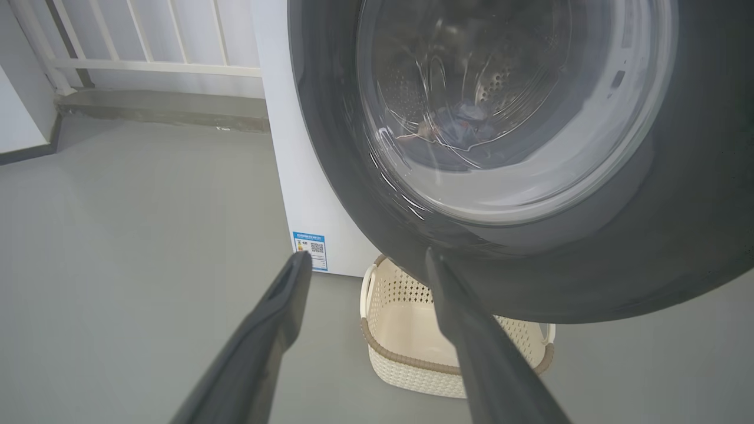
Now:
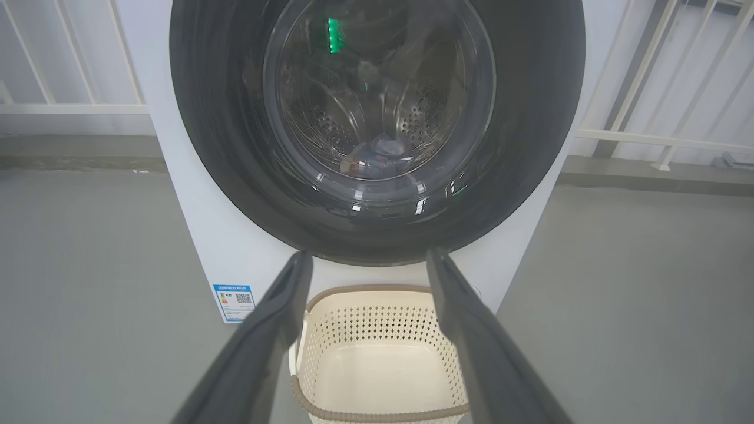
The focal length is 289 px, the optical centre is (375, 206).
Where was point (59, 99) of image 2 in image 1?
[156, 57]
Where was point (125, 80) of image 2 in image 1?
[213, 42]
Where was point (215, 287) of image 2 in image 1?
[294, 234]
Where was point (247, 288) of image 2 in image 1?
[322, 239]
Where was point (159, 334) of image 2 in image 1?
[241, 270]
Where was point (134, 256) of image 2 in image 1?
[219, 202]
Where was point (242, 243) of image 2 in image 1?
[322, 195]
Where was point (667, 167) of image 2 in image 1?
out of view
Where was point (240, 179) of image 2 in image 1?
[331, 133]
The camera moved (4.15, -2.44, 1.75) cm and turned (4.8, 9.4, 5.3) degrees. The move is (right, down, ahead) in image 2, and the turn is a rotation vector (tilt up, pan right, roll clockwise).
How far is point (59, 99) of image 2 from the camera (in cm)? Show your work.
Match in image 1: (156, 57)
Lens distortion: too large to triangulate
Depth ≈ 90.3 cm
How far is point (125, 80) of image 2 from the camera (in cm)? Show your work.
Match in image 1: (213, 42)
Lens distortion: too large to triangulate
Depth ≈ 89.1 cm
